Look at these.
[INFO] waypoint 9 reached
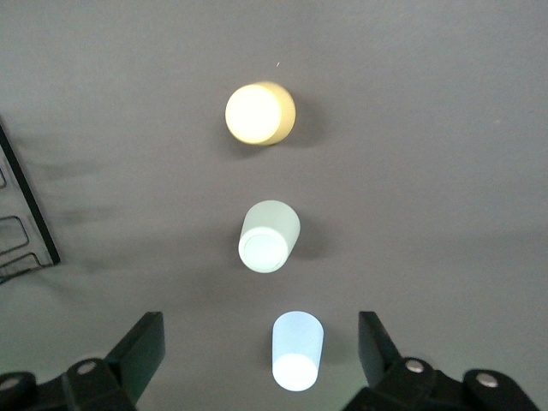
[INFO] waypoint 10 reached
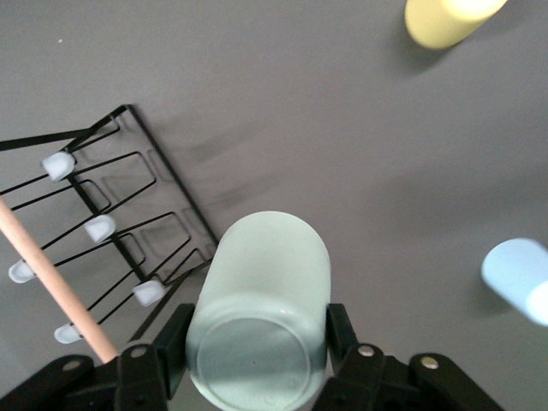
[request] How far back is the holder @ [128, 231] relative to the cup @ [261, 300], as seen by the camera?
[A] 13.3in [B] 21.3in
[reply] [A] 13.3in
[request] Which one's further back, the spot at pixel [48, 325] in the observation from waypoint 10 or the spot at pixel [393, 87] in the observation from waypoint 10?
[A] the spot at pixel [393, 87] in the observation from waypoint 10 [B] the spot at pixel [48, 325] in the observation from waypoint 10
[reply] [B] the spot at pixel [48, 325] in the observation from waypoint 10
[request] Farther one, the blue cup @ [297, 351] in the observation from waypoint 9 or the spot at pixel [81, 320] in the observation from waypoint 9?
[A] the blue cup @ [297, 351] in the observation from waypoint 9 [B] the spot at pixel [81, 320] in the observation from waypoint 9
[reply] [B] the spot at pixel [81, 320] in the observation from waypoint 9
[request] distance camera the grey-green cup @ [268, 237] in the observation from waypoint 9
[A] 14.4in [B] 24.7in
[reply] [A] 14.4in
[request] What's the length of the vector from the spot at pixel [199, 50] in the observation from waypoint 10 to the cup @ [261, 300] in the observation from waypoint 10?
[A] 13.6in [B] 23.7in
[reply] [A] 13.6in
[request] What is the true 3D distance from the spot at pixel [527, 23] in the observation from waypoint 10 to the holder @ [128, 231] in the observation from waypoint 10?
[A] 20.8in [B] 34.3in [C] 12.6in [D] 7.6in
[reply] [A] 20.8in
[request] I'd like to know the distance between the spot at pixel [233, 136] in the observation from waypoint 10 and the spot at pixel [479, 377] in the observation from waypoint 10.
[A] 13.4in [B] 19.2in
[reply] [B] 19.2in
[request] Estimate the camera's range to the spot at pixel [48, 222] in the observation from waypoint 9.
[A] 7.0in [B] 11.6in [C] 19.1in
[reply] [C] 19.1in
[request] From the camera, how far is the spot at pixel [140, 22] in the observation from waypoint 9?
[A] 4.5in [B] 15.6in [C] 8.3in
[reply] [B] 15.6in
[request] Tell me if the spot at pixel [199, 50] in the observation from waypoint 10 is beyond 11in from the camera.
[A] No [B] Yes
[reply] [B] Yes
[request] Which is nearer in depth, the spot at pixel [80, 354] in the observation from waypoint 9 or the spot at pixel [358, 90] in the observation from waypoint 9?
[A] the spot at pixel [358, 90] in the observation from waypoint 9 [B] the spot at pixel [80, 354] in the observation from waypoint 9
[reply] [A] the spot at pixel [358, 90] in the observation from waypoint 9
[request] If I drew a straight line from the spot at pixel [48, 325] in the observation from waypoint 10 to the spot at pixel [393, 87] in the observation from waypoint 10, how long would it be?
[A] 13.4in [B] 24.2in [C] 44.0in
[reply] [B] 24.2in
